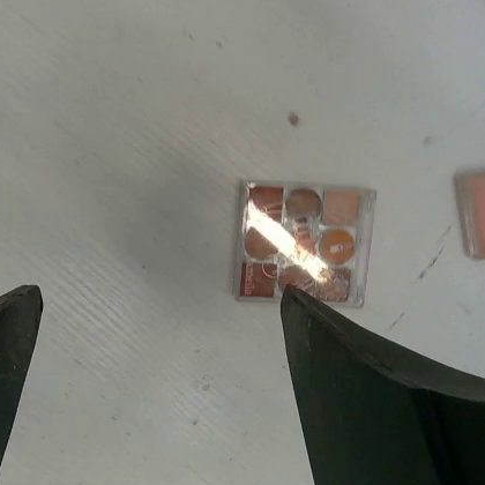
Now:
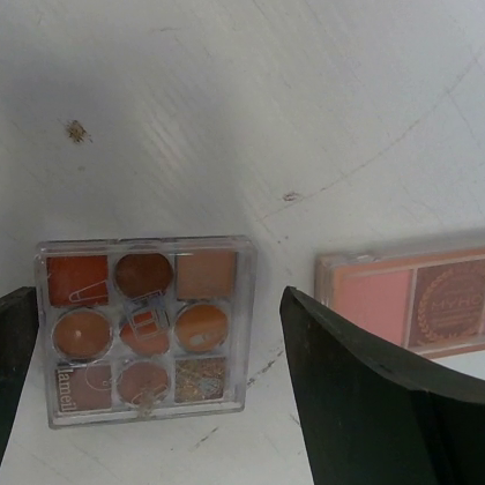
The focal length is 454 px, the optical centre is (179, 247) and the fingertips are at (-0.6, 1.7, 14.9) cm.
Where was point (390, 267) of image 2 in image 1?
out of view
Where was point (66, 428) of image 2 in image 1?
[245, 302]
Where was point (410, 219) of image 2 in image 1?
out of view
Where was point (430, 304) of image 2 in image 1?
out of view
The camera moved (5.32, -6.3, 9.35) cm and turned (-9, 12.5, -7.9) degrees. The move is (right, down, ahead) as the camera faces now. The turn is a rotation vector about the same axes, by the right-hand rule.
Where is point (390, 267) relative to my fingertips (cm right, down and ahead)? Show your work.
Match in image 1: out of view, so can't triangulate
Depth ≈ 16.2 cm
Right of the camera = (x − centre x) × depth ÷ focal length = (390 − 179) × 16.2 ÷ 454 = 7.5 cm
Down from the camera = (y − centre y) × depth ÷ focal length = (267 − 247) × 16.2 ÷ 454 = 0.7 cm
From the fingertips = (right, down, depth) − fingertips = (7.5, 0.7, 16.2) − (-0.6, 1.7, 14.9) = (8.1, -1.0, 1.3) cm
Between the fingers? no
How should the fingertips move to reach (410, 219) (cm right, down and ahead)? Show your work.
Match in image 1: out of view, so can't triangulate
Depth ≈ 16.3 cm
Right of the camera = (x − centre x) × depth ÷ focal length = (410 − 179) × 16.3 ÷ 454 = 8.3 cm
Down from the camera = (y − centre y) × depth ÷ focal length = (219 − 247) × 16.3 ÷ 454 = -1.0 cm
From the fingertips = (right, down, depth) − fingertips = (8.3, -1.0, 16.3) − (-0.6, 1.7, 14.9) = (8.9, -2.7, 1.4) cm
Between the fingers? no
